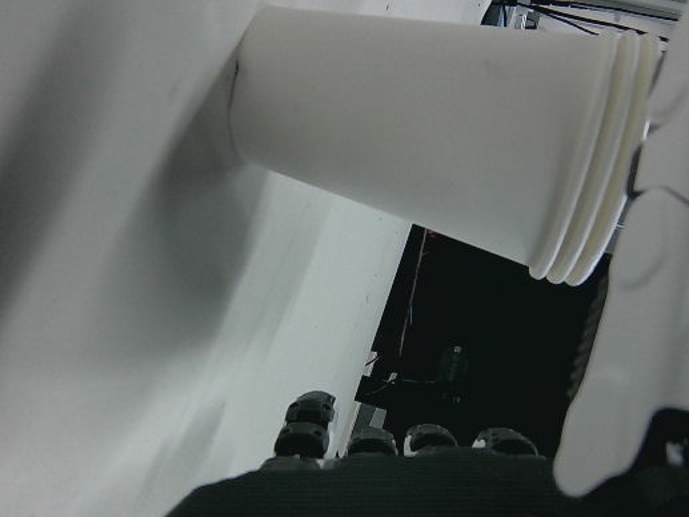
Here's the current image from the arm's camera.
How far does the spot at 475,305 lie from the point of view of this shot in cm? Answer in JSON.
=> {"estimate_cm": 84.3}
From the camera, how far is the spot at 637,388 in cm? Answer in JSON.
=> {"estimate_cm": 7.7}
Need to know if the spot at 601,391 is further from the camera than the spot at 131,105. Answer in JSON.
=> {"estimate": false}
